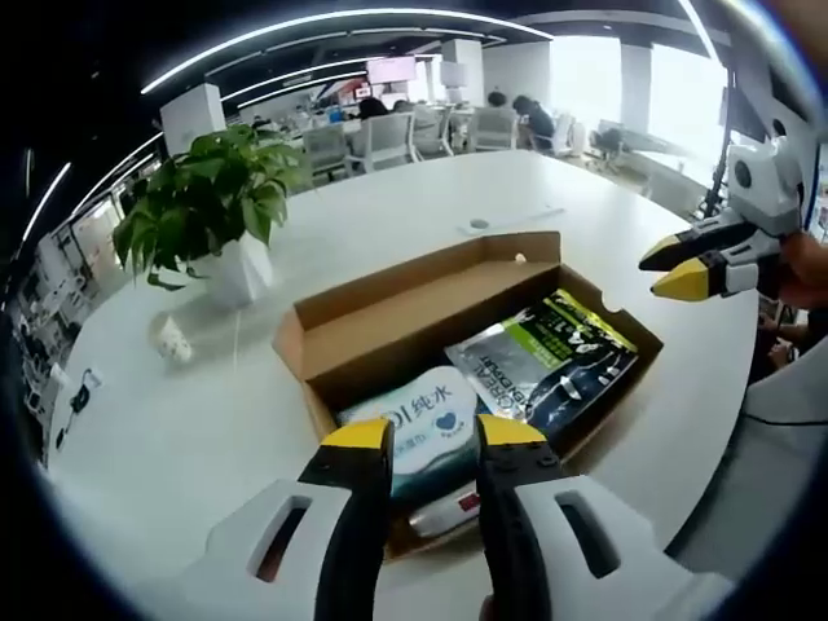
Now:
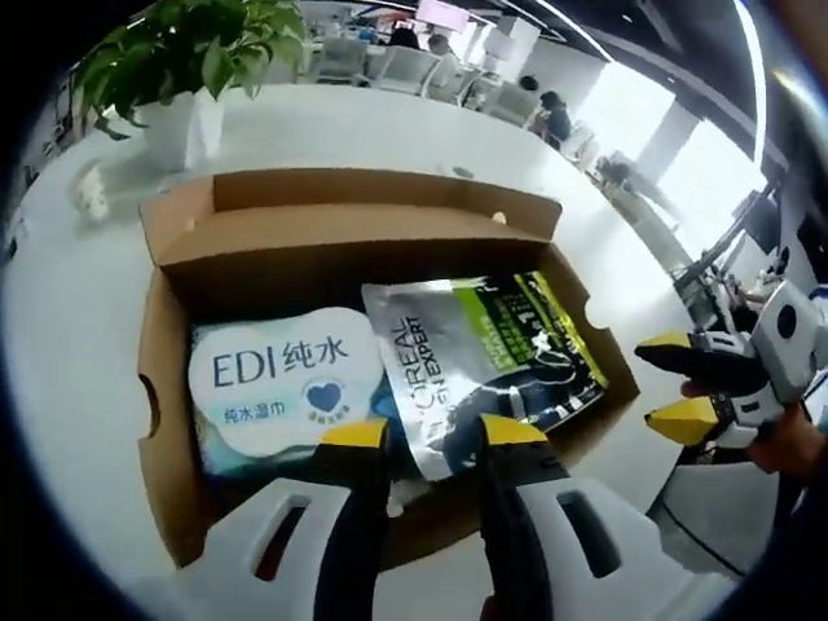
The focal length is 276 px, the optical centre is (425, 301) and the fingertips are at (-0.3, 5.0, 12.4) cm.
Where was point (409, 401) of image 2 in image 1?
[498, 407]
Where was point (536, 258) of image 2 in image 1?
[555, 279]
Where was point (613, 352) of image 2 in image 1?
[633, 323]
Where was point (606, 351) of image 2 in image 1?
[627, 325]
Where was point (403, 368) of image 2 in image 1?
[488, 389]
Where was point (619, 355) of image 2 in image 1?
[637, 323]
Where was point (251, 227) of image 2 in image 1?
[347, 334]
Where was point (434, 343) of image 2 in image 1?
[502, 367]
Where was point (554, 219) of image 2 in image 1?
[557, 244]
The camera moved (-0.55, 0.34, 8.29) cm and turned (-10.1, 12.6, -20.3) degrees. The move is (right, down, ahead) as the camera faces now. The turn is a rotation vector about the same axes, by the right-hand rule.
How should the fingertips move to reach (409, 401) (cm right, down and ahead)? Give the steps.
In image 1: (498, 407)
Lens distortion: too large to triangulate
Estimated depth ≈ 12.8 cm
Right of the camera ≈ -0.8 cm
Down from the camera ≈ 4.9 cm
From the fingertips = (right, down, depth) − fingertips = (-0.8, 4.9, 12.8) − (-0.3, 5.0, 12.4) = (-0.5, -0.1, 0.4) cm
Between the fingers? yes
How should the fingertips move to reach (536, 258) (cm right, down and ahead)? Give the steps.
In image 1: (555, 279)
Lens distortion: too large to triangulate
Estimated depth ≈ 23.0 cm
Right of the camera ≈ 9.9 cm
Down from the camera ≈ -3.9 cm
From the fingertips = (right, down, depth) − fingertips = (9.9, -3.9, 23.0) − (-0.3, 5.0, 12.4) = (10.2, -8.9, 10.6) cm
Between the fingers? no
